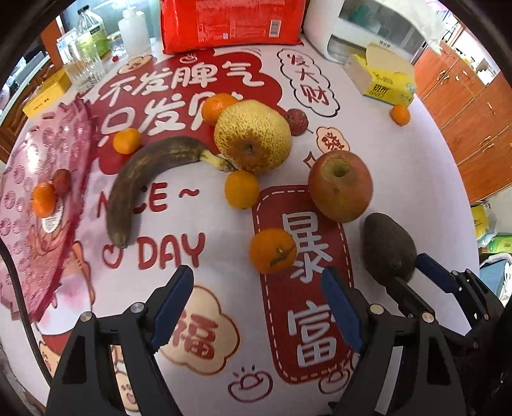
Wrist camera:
[request] quick q: the apple or the tangerine, which is smaller in real life?
[A] the apple
[B] the tangerine
[reply] B
[request] which way does the apple need to move to get to the blackened banana? left or right?
[A] right
[B] left
[reply] B
[request] Relative to the photo, should the lychee be pushed down or up so it arrives at the apple?
[A] down
[B] up
[reply] A
